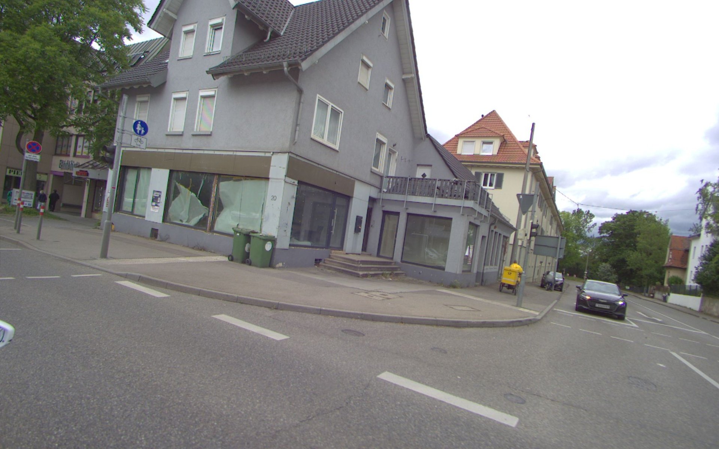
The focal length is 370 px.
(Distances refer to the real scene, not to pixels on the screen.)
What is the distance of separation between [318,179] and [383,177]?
4740 millimetres

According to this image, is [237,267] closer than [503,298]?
Yes

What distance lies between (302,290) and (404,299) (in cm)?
255

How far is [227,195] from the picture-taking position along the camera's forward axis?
13573 mm

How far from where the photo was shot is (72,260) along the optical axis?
8.87m

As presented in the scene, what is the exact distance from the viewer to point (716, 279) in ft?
107

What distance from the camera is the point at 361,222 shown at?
15839 millimetres

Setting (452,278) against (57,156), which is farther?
(57,156)

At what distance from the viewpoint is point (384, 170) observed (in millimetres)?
17432

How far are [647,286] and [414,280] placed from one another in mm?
73426

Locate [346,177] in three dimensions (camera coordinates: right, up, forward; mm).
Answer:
(-598, 2182, 14710)

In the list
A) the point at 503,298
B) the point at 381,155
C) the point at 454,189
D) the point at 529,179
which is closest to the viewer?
the point at 503,298

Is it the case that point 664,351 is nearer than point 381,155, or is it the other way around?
point 664,351

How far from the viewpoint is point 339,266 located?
1347 cm

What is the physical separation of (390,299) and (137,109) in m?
15.2

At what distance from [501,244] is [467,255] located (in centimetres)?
739

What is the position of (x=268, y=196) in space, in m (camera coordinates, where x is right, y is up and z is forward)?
(-3.04, 1.21, 12.12)

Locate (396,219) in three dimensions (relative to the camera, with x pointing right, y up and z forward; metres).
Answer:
(1.62, 0.69, 17.12)

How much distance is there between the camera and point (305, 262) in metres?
13.2

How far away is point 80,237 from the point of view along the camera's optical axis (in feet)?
43.0

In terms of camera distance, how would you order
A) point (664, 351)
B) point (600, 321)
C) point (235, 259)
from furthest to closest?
point (600, 321) → point (235, 259) → point (664, 351)

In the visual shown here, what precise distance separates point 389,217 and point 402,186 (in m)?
1.54

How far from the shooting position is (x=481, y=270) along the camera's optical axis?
19033 millimetres
